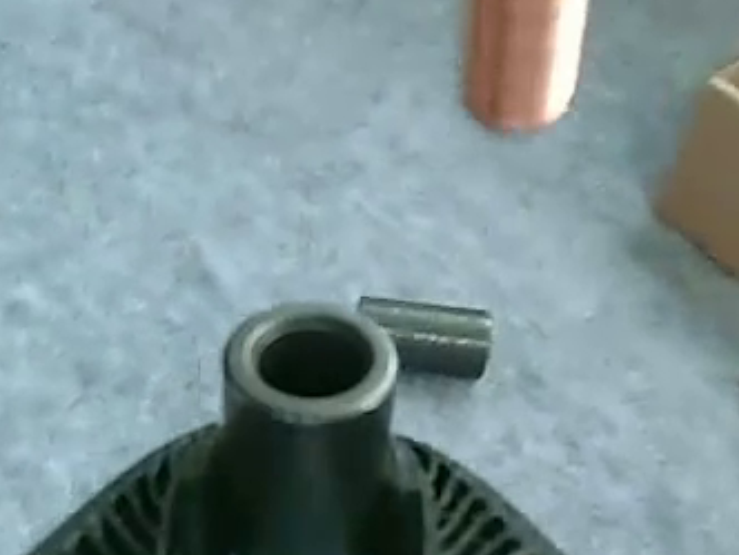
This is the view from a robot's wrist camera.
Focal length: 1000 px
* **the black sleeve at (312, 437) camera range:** 97mm
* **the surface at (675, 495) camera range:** 247mm
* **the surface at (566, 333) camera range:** 281mm
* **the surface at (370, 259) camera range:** 291mm
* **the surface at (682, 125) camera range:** 358mm
